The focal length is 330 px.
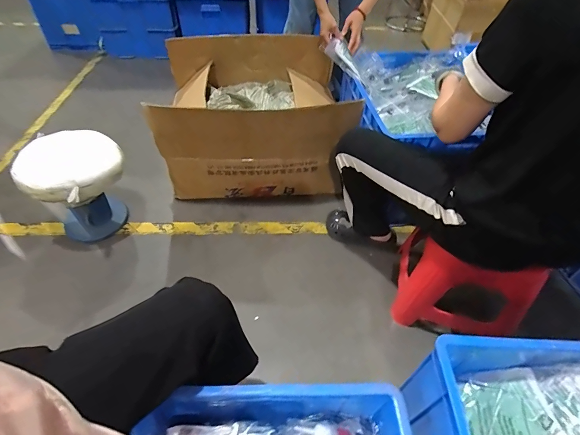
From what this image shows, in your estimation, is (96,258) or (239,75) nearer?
(96,258)

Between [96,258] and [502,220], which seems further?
[96,258]

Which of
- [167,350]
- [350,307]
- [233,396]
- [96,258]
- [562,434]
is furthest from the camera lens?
[96,258]

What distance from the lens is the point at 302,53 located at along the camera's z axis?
1.42 m

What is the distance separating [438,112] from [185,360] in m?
0.68

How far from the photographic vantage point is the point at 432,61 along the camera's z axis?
1304mm

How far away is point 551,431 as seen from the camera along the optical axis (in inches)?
23.36

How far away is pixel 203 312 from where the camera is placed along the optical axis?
1.599 feet

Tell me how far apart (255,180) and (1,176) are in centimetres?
105.8

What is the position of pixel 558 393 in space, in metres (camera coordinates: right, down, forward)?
(0.492, 0.322, 0.627)

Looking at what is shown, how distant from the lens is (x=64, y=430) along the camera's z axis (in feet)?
0.64

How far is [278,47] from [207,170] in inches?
25.15

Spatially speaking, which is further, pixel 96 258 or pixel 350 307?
pixel 96 258

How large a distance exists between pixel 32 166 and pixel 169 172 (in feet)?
1.33

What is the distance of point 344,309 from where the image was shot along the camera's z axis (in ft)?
3.25

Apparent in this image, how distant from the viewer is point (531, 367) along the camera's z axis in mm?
660

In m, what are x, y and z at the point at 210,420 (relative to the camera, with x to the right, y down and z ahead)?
(-0.142, 0.361, 0.596)

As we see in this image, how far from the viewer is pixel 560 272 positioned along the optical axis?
107.0 centimetres

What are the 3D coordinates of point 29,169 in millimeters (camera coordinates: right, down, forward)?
(-760, -141, 953)

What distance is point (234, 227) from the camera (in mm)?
1210

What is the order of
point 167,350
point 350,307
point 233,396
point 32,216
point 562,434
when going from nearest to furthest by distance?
point 167,350, point 233,396, point 562,434, point 350,307, point 32,216

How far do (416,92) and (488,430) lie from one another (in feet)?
3.25

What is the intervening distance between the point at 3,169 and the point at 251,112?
1124 mm
